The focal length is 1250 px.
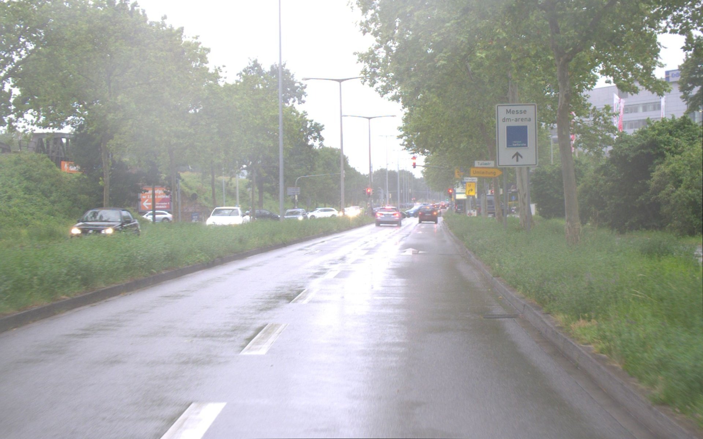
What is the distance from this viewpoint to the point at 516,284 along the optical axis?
1952 cm

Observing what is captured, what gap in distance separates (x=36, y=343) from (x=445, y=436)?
611 cm

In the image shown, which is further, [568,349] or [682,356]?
[568,349]

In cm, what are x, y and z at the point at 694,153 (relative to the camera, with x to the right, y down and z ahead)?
(1373, -242, 4984)

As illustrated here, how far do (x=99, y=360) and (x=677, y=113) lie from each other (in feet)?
163

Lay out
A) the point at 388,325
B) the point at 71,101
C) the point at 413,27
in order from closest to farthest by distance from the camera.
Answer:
the point at 388,325
the point at 413,27
the point at 71,101

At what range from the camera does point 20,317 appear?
46.9 ft

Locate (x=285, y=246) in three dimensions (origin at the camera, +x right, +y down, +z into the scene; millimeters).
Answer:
(-1993, 962, 38913)

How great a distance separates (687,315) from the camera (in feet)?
39.1

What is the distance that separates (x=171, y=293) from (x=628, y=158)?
4113 centimetres

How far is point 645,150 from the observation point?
181ft

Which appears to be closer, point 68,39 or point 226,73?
point 68,39

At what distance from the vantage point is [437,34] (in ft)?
122

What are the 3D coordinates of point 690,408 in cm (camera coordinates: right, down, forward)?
(215, 121, 791)

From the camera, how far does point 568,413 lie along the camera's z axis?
29.0 ft

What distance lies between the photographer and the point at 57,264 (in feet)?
55.0

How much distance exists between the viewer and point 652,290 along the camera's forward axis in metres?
14.7

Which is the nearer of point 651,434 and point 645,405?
point 651,434

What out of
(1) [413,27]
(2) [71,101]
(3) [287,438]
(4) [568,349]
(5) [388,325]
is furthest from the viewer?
(2) [71,101]

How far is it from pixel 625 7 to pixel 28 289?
1591 cm

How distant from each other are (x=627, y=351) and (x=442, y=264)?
56.2 ft

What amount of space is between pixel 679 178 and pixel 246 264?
2715 centimetres

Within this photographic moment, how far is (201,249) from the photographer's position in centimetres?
2695
